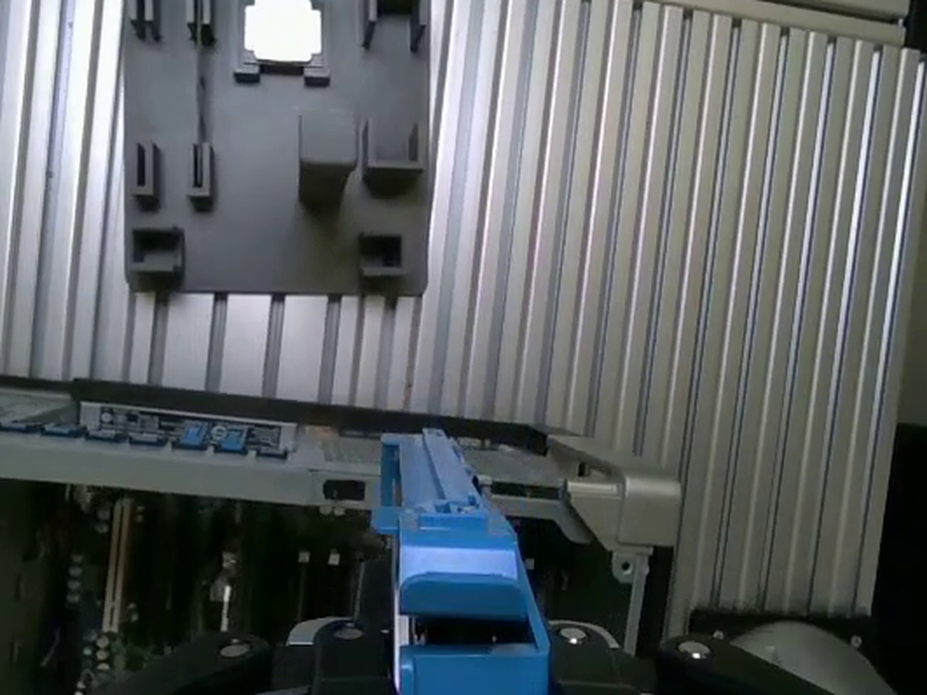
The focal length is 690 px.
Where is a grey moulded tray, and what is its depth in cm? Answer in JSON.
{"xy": [274, 138], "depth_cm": 46.9}
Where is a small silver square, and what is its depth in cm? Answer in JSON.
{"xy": [281, 25], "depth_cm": 45.6}
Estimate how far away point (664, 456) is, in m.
0.520
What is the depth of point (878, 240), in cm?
54.3
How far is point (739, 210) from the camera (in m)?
0.526
